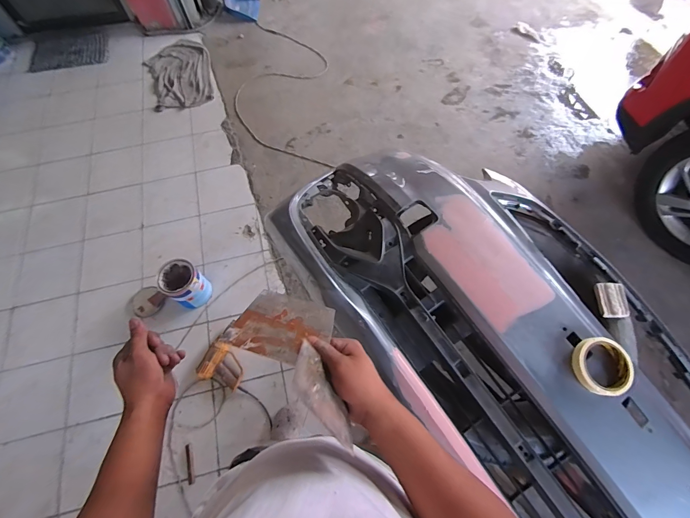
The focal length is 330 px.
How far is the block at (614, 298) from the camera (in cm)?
68.6
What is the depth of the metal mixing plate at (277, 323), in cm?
46.2
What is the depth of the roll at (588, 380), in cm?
57.9
